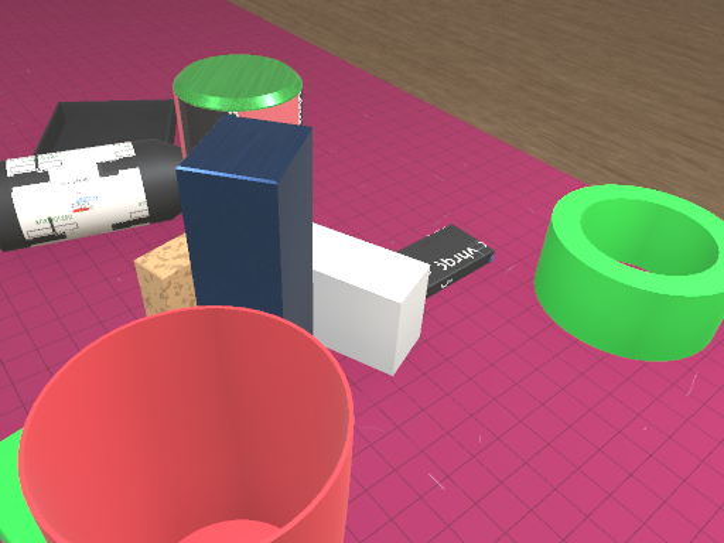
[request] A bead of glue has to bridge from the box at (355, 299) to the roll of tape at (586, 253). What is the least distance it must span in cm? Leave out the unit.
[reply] 8.1
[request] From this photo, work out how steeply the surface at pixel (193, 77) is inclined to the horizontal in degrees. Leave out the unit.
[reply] 0
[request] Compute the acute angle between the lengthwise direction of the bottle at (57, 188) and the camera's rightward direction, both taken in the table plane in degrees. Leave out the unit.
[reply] 24
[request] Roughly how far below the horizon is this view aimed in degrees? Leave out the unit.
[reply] 39
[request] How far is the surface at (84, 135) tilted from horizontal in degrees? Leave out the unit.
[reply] 0
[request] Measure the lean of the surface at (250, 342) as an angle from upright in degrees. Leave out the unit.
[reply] 0
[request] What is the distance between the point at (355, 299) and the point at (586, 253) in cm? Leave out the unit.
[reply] 13.1
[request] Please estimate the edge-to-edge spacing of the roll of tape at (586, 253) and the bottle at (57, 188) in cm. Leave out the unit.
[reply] 20.6
